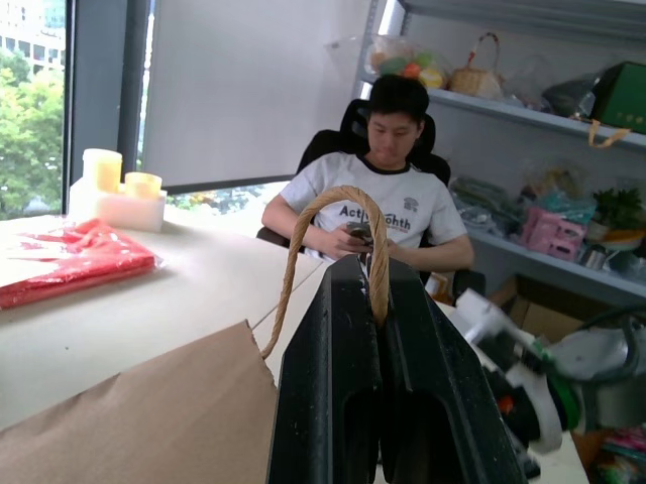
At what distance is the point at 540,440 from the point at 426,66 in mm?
1365

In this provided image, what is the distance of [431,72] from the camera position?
1.391 m

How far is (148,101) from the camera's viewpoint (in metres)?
0.941

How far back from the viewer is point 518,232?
4.725ft

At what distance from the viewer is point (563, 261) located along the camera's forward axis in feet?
4.324

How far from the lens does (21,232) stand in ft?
1.652

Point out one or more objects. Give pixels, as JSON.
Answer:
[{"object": "seated person", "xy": [375, 197]}]

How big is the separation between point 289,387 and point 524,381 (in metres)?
0.285

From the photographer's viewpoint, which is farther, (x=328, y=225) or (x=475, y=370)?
(x=328, y=225)

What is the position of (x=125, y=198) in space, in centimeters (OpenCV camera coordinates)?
(-31.8, -7.0, 64.1)

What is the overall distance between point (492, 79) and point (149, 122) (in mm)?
1090

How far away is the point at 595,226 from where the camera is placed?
4.376 ft

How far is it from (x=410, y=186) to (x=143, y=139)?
726mm

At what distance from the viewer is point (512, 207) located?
150.4 cm

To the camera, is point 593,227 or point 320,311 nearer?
point 320,311

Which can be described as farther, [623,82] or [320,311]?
[623,82]

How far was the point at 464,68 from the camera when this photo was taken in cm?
136.7

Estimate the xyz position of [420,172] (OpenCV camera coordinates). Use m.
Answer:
(0.296, -0.208, 1.207)
